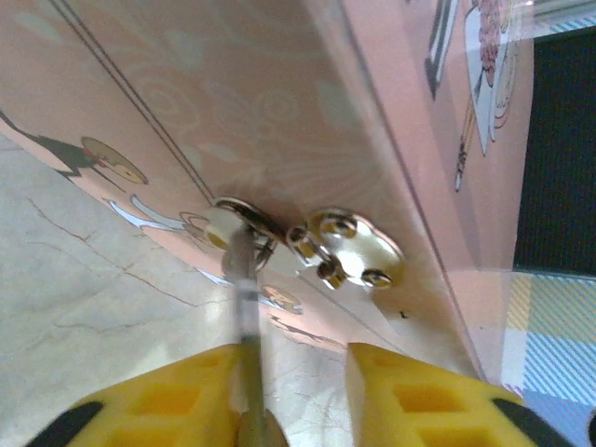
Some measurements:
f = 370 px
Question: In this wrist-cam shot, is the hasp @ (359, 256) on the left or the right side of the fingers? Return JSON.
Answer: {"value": "right"}

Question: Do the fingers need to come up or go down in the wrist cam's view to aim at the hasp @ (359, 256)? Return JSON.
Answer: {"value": "up"}

